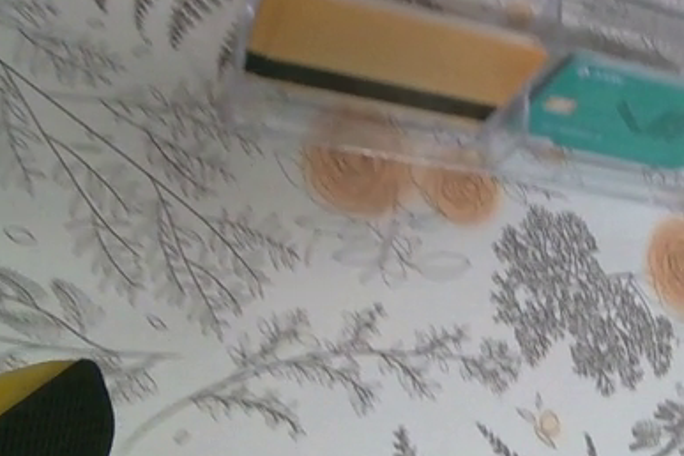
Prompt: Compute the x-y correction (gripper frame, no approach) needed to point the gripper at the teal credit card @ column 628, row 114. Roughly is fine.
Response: right 7 centimetres; down 3 centimetres

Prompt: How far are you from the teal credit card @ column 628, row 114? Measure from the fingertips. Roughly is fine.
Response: 18 centimetres

